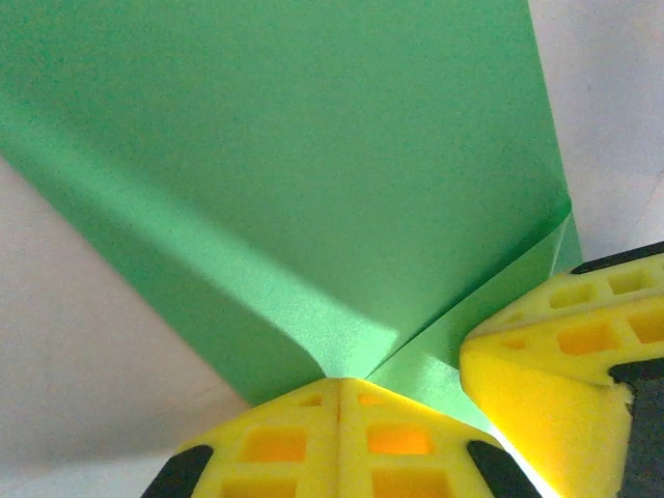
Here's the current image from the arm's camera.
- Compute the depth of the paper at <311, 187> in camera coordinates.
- around 7.6 cm
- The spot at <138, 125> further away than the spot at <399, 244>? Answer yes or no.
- no
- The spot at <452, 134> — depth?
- around 8.8 cm
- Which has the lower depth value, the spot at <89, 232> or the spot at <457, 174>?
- the spot at <89, 232>
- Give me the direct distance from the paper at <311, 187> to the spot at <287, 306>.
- around 2.4 cm
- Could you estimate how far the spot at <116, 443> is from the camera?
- around 7.3 cm
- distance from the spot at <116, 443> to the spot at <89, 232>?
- around 3.9 cm
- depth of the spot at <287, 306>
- around 8.1 cm
